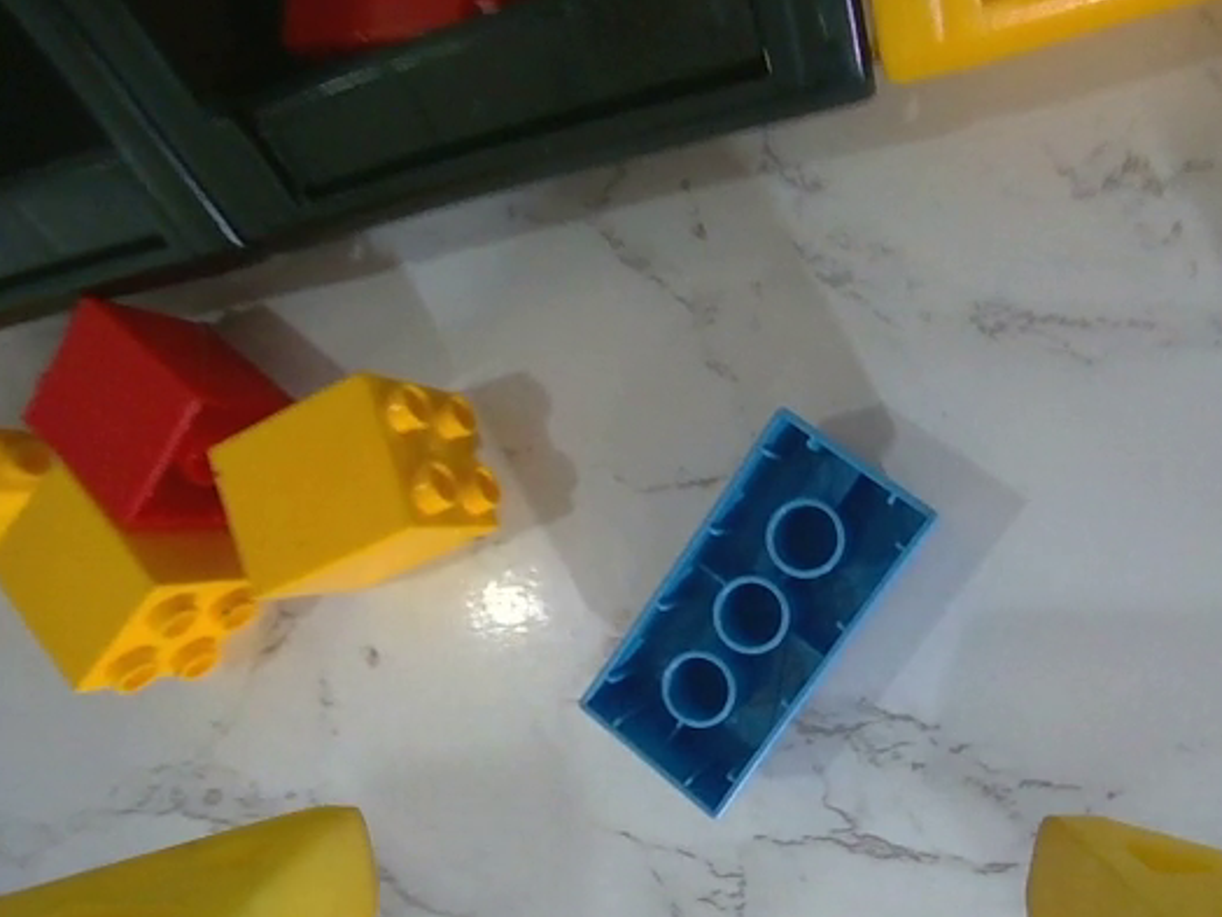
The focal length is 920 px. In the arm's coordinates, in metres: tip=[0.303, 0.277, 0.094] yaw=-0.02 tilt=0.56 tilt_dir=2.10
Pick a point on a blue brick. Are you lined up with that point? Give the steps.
Blue brick: at (756, 612)
Going straight down, the gripper lands at: (844, 718)
Error right in the image ≈ -0.011 m
Error up in the image ≈ 0.021 m
Image right, in the arm's axes = (cos(yaw), sin(yaw)) = (cos(-0.02), sin(-0.02)) = (1.000, -0.020)
Image up, in the arm's axes = (-sin(yaw), cos(yaw)) = (0.020, 1.000)
Move = error right × image right + error up × image up = -0.011 × (1.000, -0.020) + 0.021 × (0.020, 1.000) = (-0.011, 0.021) m
Goal = tip + move = (0.303, 0.277) + (-0.011, 0.021) = (0.292, 0.298) m
Distance to move = √((-0.011)² + 0.021²) = 0.024 m
Lined up (within 0.02 m)? 0.024 ≥ 0.02, so no
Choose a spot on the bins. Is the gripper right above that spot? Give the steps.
Bins: at (537, 80)
Going straight down, the gripper lands at: (844, 718)
Error right in the image ≈ -0.043 m
Error up in the image ≈ 0.108 m
Image right, in the arm's axes = (cos(yaw), sin(yaw)) = (cos(-0.02), sin(-0.02)) = (1.000, -0.020)
Image up, in the arm's axes = (-sin(yaw), cos(yaw)) = (0.020, 1.000)
Move = error right × image right + error up × image up = -0.043 × (1.000, -0.020) + 0.108 × (0.020, 1.000) = (-0.041, 0.109) m
Goal = tip + move = (0.303, 0.277) + (-0.041, 0.109) = (0.262, 0.386) m
Distance to move = √((-0.041)² + 0.109²) = 0.116 m
Lined up (within 0.02 m)? 0.116 ≥ 0.02, so no
